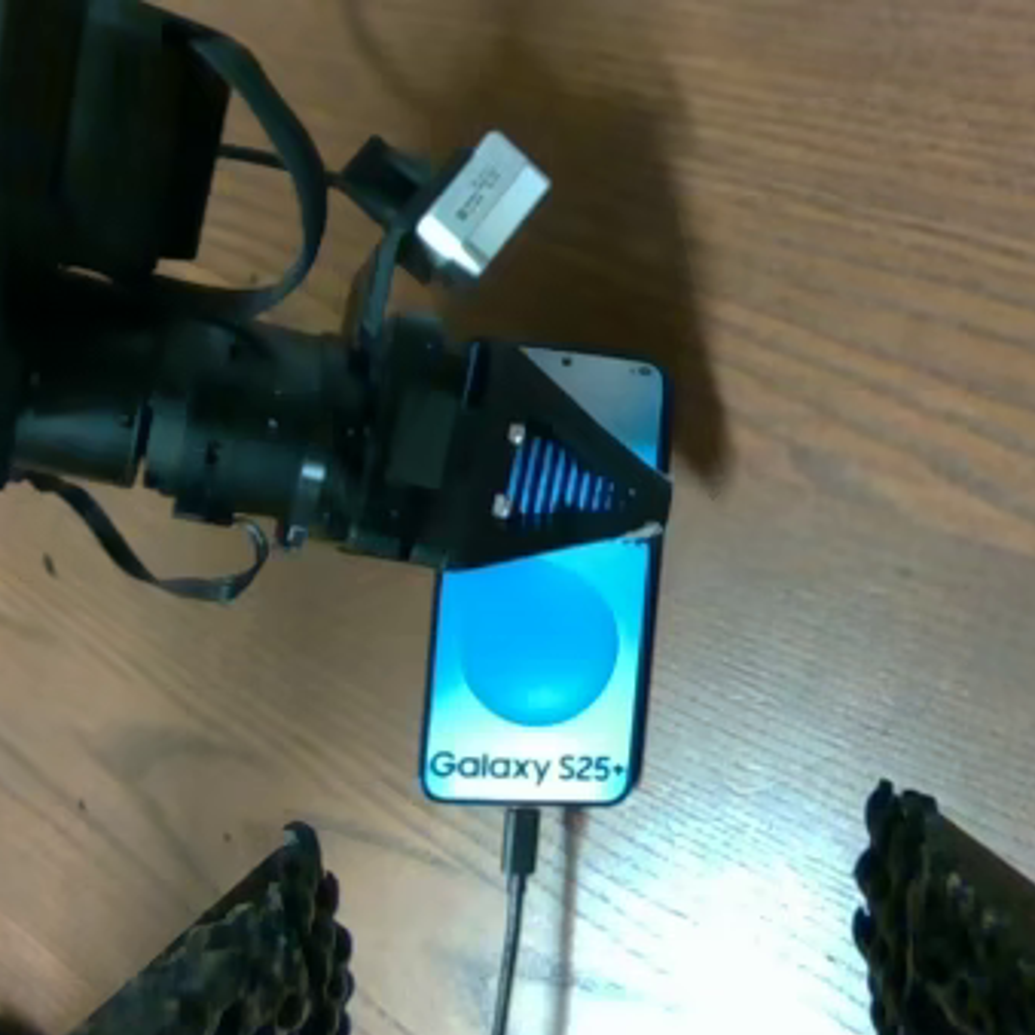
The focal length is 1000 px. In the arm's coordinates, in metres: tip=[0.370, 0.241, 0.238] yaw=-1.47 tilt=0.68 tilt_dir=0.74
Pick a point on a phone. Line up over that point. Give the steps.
Phone: at (538, 645)
Spot straight below the gripper: (902, 725)
Gap right in the picture: about -0.108 m
Gap up in the picture: about 0.025 m
Picture right, in the arm's axes = (cos(yaw), sin(yaw)) = (cos(-1.47), sin(-1.47)) = (0.101, -0.995)
Picture up, in the arm's axes = (-sin(yaw), cos(yaw)) = (0.995, 0.101)
Move = gap right * picture right + gap up * picture up = -0.108 * (0.101, -0.995) + 0.025 * (0.995, 0.101) = (0.014, 0.110) m
Target = tip + move = (0.370, 0.241) + (0.014, 0.110) = (0.384, 0.351) m
Length of the move = sqrt(0.014^2 + 0.110^2) = 0.111 m
Already lined up (within 0.02 m)? 0.111 >= 0.02, so no
